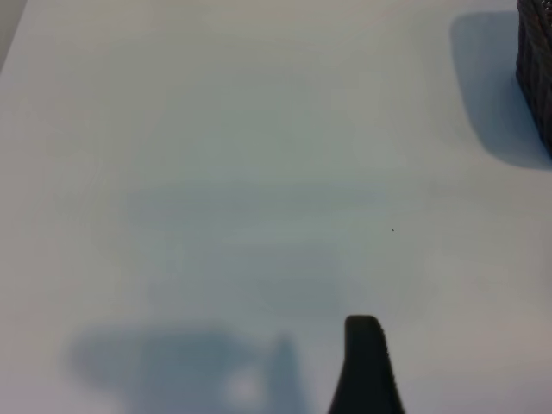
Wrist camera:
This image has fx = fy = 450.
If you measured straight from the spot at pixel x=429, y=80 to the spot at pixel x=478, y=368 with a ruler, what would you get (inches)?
8.4 inches
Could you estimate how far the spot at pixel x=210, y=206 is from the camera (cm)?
29.2 centimetres
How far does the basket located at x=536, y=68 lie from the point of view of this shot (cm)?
29.9 centimetres
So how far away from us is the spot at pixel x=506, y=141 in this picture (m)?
0.316 metres
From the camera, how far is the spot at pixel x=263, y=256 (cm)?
27.3 centimetres
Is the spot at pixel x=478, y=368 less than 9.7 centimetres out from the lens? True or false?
false
